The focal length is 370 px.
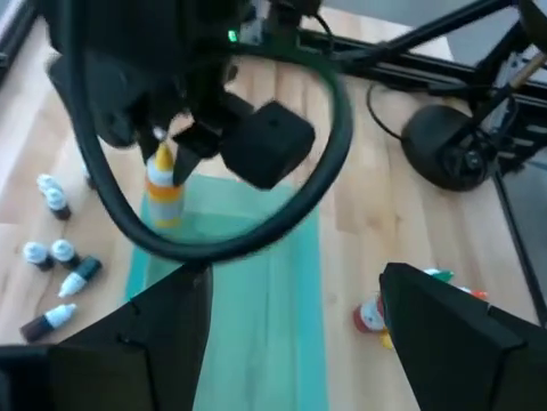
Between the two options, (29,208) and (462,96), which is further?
(462,96)

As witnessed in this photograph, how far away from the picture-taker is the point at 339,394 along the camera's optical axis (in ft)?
1.258

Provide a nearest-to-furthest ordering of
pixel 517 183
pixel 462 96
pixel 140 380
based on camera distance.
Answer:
1. pixel 140 380
2. pixel 462 96
3. pixel 517 183

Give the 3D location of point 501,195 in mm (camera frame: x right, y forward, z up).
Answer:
(359, 582, 15)

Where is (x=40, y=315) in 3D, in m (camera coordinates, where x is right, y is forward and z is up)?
(-0.228, 0.353, -0.108)

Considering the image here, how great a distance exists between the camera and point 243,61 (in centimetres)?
58.8

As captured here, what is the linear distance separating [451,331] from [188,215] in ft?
1.294

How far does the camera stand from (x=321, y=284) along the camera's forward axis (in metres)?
0.439

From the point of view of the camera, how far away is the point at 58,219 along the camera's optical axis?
402 mm

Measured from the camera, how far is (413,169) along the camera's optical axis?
0.564 meters

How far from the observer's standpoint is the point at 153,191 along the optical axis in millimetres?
312

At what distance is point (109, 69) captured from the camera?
0.170m

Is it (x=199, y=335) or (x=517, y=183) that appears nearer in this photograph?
(x=199, y=335)

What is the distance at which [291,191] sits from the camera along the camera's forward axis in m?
0.485

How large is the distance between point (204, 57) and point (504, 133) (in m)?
0.528

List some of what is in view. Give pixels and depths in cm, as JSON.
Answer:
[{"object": "yellow-orange dropper bottle", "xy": [164, 195], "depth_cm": 31.3}]

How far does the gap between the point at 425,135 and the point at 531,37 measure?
7.73 inches

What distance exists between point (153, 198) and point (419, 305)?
0.906 ft
